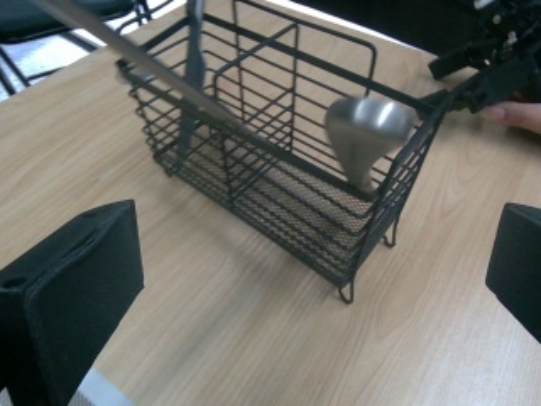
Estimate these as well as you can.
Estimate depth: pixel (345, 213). ~0.317 meters
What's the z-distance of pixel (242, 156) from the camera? ~0.361 meters
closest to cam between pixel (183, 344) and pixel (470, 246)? pixel (183, 344)
